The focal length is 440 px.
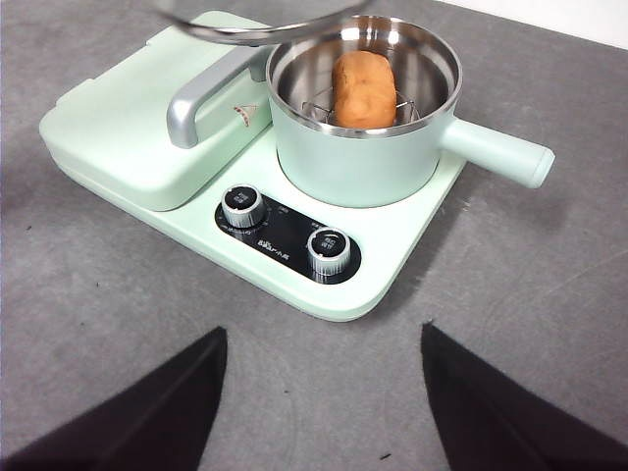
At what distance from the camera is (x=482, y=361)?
97mm

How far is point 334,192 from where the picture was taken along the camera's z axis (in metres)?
0.370

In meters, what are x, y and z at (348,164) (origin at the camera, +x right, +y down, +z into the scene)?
(0.021, -0.054, 0.339)

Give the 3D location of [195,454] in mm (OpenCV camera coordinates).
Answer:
(-29, 51, 102)

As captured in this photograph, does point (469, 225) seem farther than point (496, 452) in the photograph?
Yes

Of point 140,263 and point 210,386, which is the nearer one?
point 210,386

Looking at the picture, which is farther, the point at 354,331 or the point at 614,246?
the point at 614,246

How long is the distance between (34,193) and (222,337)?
45.3cm

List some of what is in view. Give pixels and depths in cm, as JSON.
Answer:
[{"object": "pot", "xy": [363, 147], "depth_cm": 32.4}, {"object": "orange-brown potato", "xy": [365, 88], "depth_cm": 34.9}]

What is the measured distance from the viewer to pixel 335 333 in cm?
37.1

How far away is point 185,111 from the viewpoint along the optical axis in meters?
0.361

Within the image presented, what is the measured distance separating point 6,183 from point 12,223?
0.207 feet

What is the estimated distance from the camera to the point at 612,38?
61.3 cm

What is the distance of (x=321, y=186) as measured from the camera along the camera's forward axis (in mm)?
371

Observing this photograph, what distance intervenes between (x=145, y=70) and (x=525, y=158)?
0.367 meters

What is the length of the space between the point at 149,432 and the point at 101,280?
368 millimetres

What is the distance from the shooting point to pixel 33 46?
2.099 ft

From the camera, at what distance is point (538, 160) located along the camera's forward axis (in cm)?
31.9
